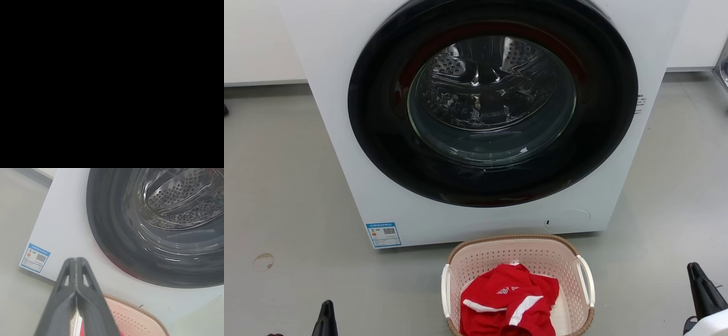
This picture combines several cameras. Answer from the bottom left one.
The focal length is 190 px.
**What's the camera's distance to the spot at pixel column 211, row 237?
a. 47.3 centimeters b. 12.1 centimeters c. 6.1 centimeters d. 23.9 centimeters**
a

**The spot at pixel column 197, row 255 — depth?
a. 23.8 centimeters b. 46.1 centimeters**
b

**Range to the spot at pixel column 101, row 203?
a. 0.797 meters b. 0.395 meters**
b

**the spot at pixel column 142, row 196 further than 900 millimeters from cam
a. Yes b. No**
b

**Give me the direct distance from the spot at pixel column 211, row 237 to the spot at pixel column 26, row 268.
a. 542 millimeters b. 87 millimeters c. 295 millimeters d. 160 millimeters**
a

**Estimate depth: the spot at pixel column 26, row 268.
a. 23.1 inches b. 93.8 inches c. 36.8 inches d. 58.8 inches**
a

